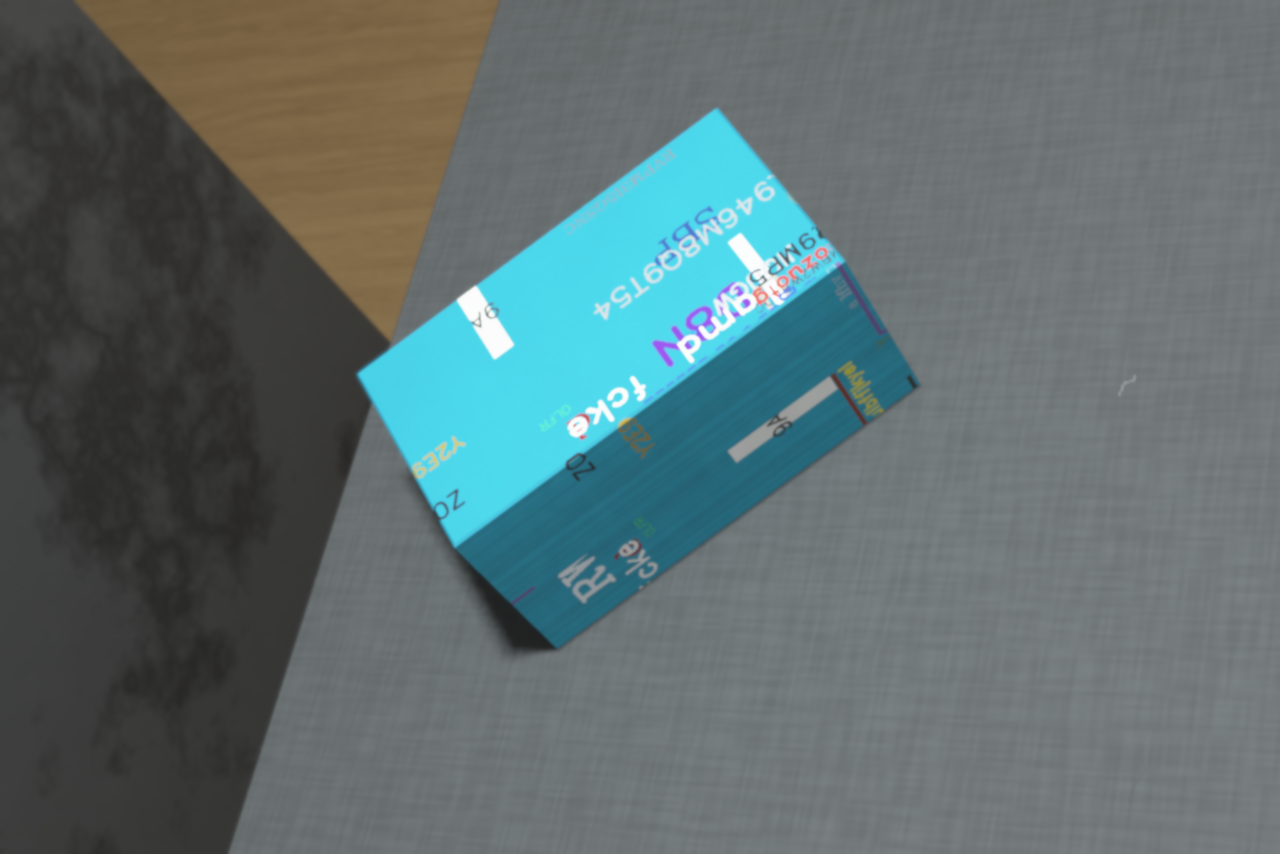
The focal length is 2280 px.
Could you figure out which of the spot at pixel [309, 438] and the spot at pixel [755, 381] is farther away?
the spot at pixel [309, 438]
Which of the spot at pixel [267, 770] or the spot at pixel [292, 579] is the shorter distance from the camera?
the spot at pixel [267, 770]
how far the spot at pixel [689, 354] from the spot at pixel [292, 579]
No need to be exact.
~0.60 m
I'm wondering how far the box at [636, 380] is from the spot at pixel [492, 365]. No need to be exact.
~0.05 m
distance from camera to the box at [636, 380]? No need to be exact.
~0.63 m
